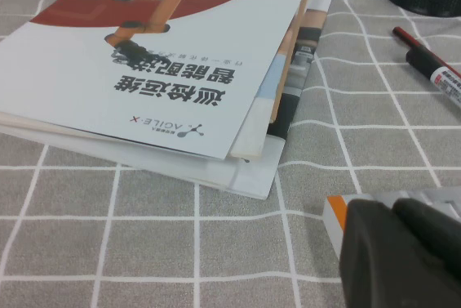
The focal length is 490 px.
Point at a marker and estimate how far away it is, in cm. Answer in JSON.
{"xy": [443, 76], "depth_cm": 36.4}
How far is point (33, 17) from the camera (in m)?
0.461
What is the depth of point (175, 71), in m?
0.361
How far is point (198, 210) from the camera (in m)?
0.282
